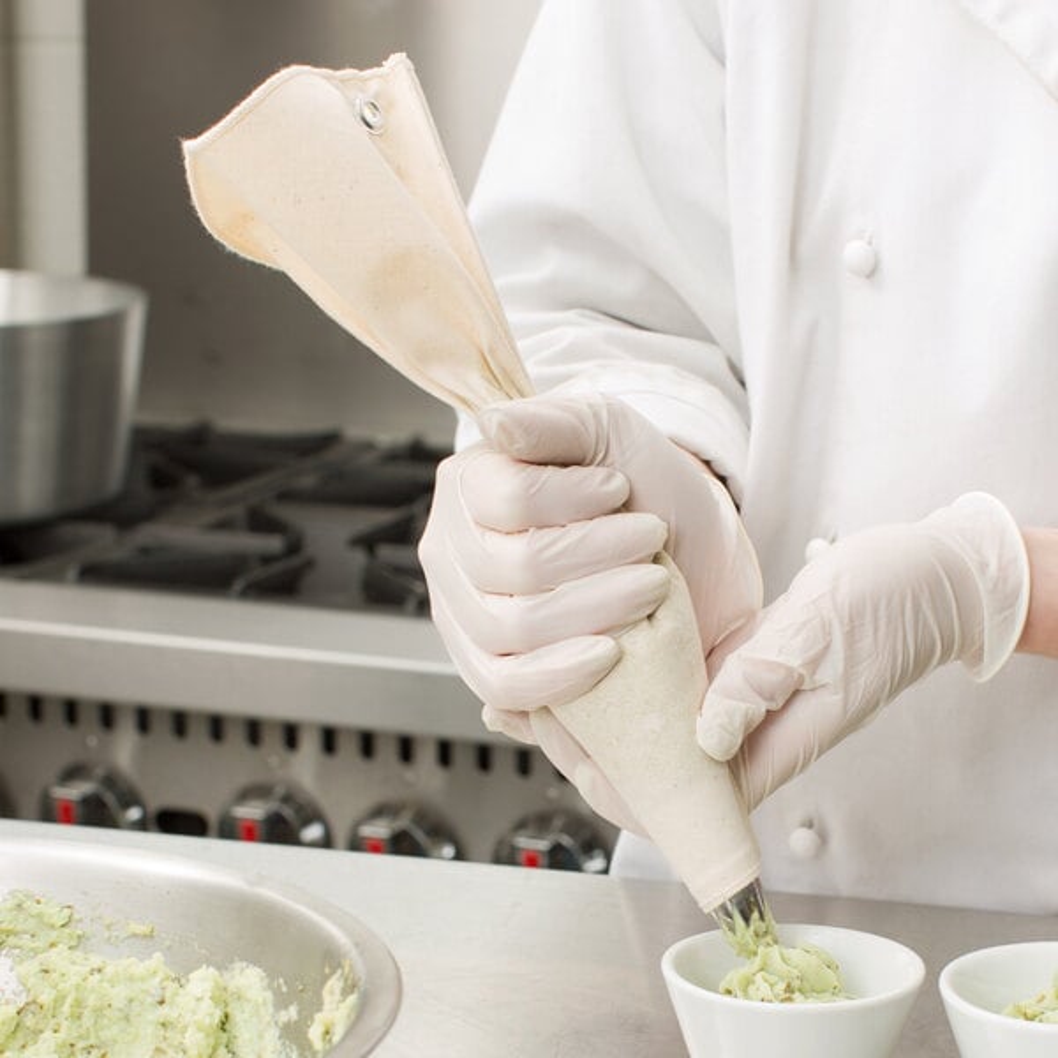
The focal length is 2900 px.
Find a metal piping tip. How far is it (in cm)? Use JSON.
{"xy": [746, 919], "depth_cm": 99.3}
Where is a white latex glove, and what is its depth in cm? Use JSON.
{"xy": [572, 559], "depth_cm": 102.0}
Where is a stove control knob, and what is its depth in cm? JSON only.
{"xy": [274, 817], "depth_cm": 156.6}
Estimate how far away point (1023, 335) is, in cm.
113.7
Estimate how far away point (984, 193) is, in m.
1.150
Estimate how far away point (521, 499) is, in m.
1.012
